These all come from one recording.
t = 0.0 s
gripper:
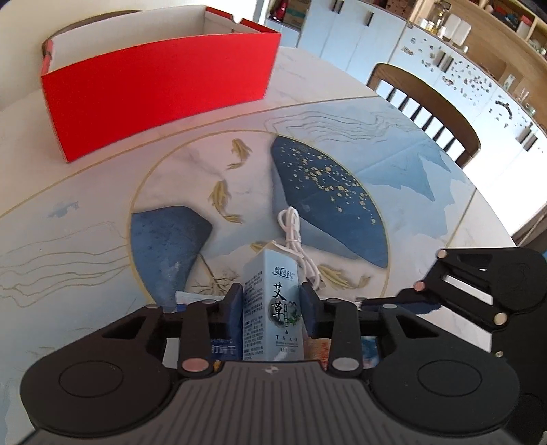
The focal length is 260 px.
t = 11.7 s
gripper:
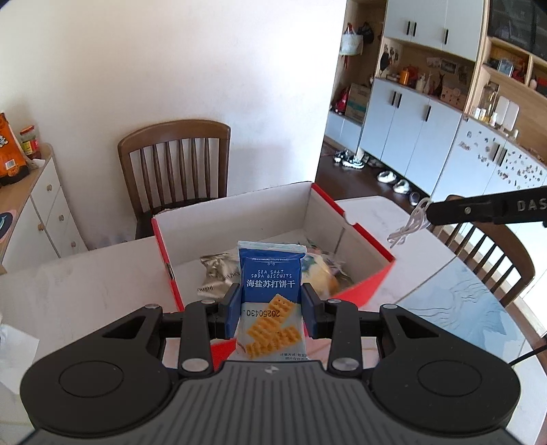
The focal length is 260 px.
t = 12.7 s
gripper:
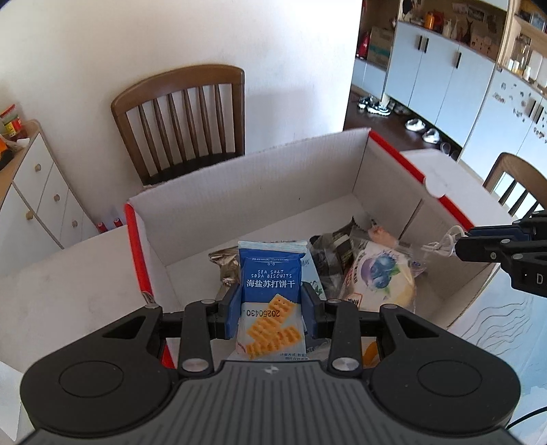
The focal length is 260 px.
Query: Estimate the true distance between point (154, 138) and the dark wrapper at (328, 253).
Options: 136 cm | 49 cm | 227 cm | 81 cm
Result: 81 cm
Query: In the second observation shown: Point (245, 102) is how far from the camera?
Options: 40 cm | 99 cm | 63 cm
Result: 99 cm
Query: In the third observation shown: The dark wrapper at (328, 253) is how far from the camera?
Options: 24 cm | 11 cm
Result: 24 cm
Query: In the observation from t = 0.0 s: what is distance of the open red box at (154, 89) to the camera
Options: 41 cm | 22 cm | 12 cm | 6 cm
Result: 22 cm
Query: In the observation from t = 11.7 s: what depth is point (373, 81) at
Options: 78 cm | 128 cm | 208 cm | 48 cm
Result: 208 cm
